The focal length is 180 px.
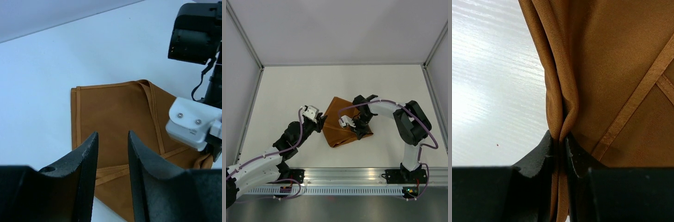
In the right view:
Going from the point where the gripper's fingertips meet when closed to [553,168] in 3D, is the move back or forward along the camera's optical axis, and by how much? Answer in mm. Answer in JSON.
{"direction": "back", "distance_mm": 21}

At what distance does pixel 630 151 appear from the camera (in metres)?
0.138

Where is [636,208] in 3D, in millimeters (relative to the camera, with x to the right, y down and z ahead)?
(13, 17, 31)

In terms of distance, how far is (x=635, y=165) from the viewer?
14.1 cm

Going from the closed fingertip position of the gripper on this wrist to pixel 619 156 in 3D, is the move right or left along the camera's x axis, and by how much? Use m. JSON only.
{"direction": "right", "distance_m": 0.047}

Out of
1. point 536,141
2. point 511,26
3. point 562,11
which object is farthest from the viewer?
point 536,141

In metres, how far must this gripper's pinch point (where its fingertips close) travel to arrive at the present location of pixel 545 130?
0.016

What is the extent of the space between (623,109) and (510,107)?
9.6 cm

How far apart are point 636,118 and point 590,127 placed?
0.035m

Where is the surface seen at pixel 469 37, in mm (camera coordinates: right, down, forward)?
(-81, -64, 155)

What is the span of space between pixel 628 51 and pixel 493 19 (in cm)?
10.7

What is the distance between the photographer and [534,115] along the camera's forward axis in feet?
0.519

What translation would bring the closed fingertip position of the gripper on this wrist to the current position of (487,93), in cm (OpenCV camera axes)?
(-6.6, -3.6, 1.8)

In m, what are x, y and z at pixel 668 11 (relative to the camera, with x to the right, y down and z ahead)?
(0.062, -0.058, 0.106)

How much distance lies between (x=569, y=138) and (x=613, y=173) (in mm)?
97

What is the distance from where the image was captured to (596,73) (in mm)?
128

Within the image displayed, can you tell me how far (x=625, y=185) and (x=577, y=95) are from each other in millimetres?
99

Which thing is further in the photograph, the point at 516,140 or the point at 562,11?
the point at 516,140

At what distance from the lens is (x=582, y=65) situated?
129 mm

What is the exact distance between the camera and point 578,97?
0.130 meters

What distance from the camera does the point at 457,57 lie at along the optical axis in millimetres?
165

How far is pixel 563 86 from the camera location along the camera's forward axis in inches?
4.92

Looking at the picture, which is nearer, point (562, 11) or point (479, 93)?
point (562, 11)

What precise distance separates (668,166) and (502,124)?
0.471 ft

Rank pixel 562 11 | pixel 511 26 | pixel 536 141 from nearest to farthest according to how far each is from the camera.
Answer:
pixel 562 11 → pixel 511 26 → pixel 536 141

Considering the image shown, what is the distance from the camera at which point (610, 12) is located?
0.376 feet

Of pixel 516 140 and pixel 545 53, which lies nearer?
pixel 545 53
